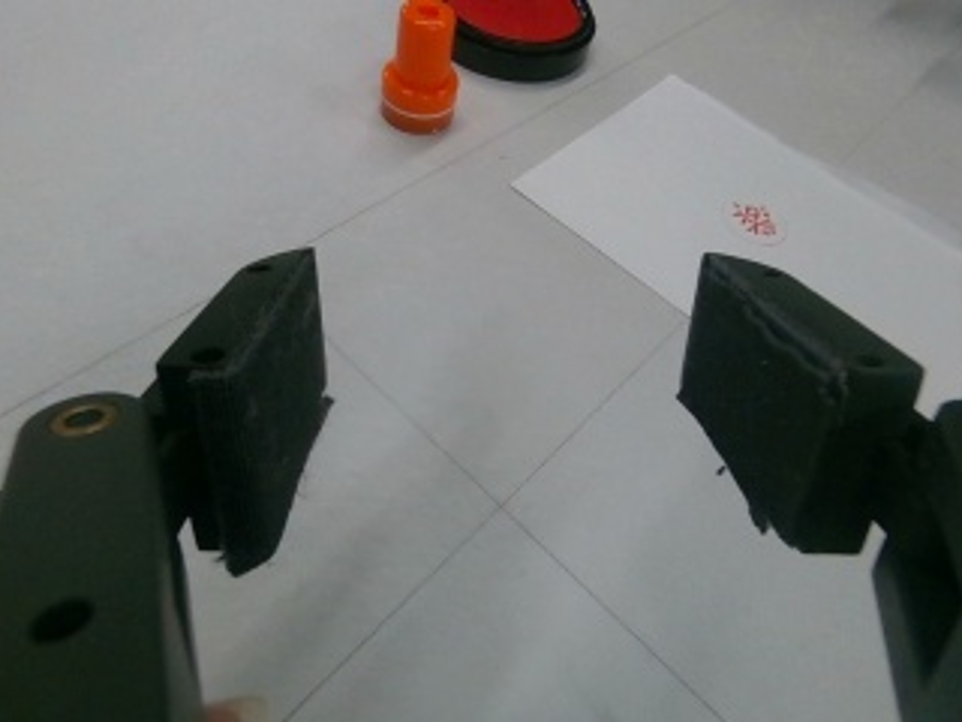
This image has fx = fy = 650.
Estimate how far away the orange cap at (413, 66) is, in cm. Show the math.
Real span ≈ 2.2 cm
Endpoints: (386, 66), (452, 66)
Apparent span = 452 - 386 = 66 px
Depth = focal length · real span / apparent span = 650 · 2.2 / 66 = 21.7 cm
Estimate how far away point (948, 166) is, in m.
0.266
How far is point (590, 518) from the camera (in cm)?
15.4
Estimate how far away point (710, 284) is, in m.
0.104
